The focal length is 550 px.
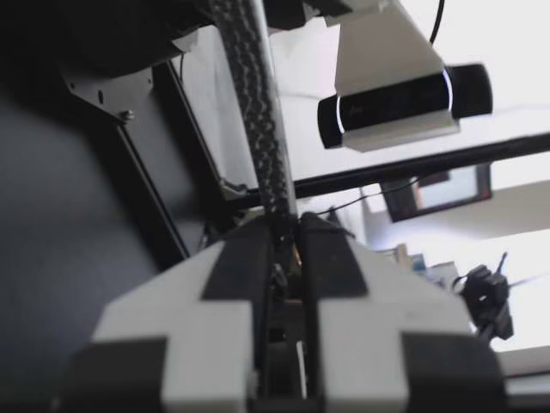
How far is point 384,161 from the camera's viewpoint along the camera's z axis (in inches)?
28.44

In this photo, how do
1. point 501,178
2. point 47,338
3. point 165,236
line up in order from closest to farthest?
point 47,338 → point 165,236 → point 501,178

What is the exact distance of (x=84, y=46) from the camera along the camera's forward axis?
427 millimetres

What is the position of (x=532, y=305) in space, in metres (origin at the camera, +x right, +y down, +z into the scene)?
(1.446, 0.612, 3.297)

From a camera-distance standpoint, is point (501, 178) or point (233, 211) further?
point (501, 178)

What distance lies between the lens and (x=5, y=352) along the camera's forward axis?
338 mm

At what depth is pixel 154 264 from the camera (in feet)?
1.76

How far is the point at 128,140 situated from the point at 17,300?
19.3 centimetres

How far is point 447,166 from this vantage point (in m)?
0.67

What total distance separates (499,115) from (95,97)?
1.624 feet

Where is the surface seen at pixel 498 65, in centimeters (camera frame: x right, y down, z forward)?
(26.2, -17.5, 69.6)

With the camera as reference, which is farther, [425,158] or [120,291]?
[425,158]

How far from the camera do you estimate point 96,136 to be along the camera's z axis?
48.2 cm

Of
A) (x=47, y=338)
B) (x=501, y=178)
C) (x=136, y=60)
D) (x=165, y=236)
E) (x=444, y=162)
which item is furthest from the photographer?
(x=501, y=178)

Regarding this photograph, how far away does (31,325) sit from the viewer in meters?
0.36

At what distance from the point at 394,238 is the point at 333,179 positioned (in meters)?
2.33

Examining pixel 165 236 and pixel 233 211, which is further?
pixel 233 211

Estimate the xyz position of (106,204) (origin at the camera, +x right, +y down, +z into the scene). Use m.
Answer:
(-0.162, 0.001, 0.477)

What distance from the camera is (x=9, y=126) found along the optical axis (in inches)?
14.90

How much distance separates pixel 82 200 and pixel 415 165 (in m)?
0.40

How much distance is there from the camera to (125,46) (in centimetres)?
43.2

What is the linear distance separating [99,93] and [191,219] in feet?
0.73

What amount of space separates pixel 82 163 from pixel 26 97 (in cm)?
7.3
